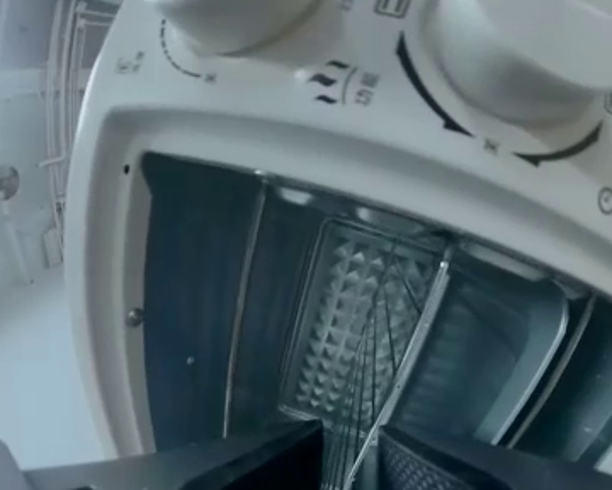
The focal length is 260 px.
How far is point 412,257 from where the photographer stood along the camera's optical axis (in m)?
0.30

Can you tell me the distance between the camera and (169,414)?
110 millimetres

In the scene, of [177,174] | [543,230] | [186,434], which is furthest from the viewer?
[186,434]

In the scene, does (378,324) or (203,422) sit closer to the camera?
(203,422)

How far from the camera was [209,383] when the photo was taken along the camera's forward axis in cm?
13.8

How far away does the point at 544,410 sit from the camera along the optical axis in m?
0.09

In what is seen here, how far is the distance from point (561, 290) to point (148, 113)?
153 mm

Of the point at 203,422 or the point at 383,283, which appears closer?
the point at 203,422

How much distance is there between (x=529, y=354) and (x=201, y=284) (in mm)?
151

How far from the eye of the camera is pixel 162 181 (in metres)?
0.09

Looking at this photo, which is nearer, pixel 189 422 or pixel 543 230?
pixel 543 230

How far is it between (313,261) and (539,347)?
27.2cm

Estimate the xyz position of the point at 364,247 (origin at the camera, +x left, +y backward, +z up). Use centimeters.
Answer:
(-7.2, -31.4, -0.2)

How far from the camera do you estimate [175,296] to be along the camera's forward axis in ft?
0.34

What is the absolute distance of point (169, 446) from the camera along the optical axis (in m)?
0.12

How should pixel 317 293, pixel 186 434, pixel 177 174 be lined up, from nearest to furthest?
1. pixel 177 174
2. pixel 186 434
3. pixel 317 293

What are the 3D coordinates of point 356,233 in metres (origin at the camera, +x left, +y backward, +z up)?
(-0.062, -0.316, 0.015)

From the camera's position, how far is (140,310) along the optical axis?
8.9cm

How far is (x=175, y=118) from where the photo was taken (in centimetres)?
6.5

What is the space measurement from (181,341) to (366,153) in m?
0.11

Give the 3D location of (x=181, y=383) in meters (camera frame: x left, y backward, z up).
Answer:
(0.067, -0.116, -0.068)

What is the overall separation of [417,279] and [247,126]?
287mm

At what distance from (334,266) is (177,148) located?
0.27m
